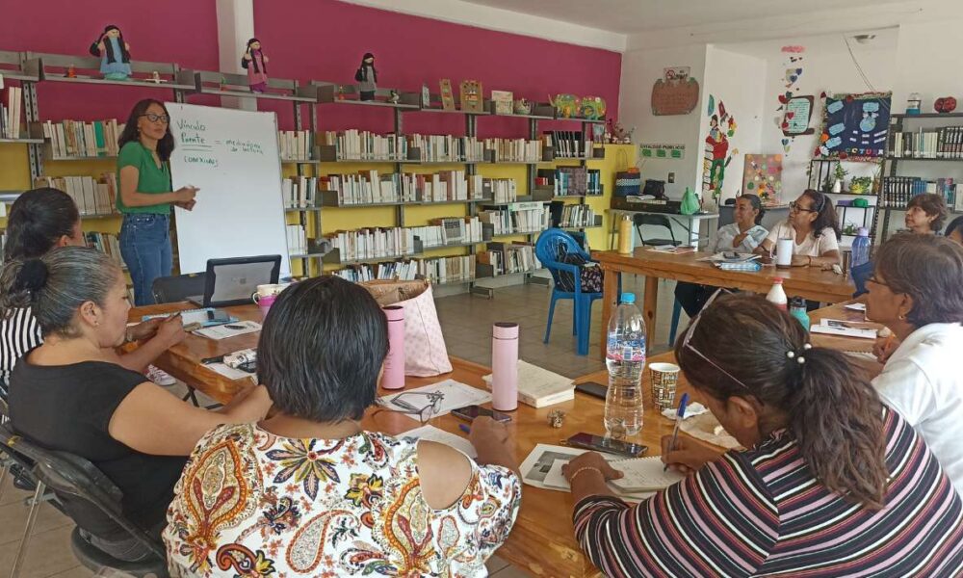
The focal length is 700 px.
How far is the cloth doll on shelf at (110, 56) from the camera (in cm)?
473.4
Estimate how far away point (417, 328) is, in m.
2.098
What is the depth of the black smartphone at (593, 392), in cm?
200.8
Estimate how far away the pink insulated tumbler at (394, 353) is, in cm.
197.8
